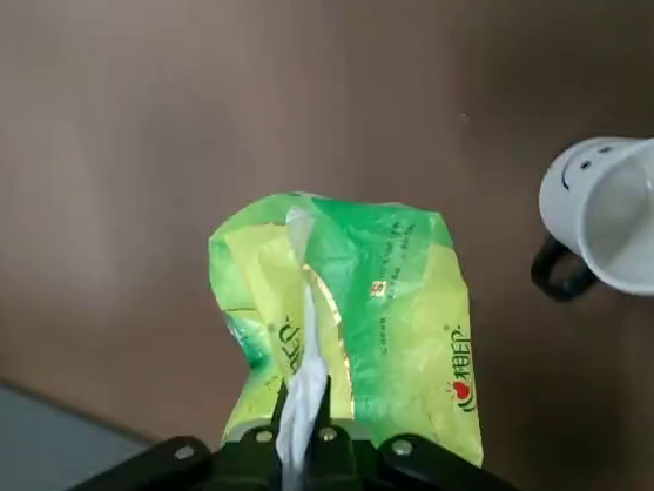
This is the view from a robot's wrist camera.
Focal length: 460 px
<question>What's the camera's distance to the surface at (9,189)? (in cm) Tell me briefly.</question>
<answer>39.8 centimetres or so.</answer>
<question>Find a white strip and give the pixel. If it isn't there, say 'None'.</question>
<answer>(302,391)</answer>
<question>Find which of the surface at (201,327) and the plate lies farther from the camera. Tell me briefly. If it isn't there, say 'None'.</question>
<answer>None</answer>
